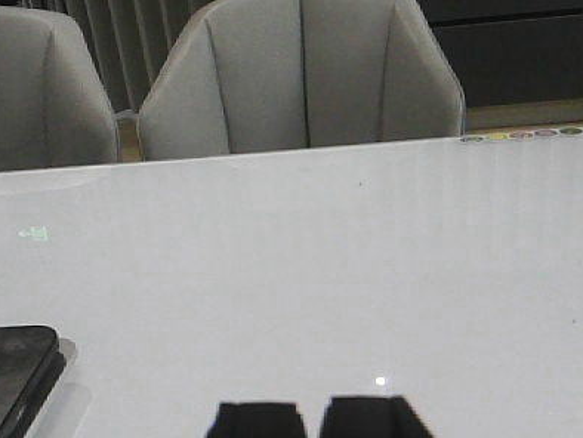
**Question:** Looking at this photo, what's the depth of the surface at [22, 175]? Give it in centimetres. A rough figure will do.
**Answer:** 91cm.

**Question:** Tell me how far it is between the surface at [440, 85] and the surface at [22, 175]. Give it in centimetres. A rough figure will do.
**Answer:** 57cm.

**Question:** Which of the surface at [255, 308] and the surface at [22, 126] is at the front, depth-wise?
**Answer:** The surface at [255, 308].

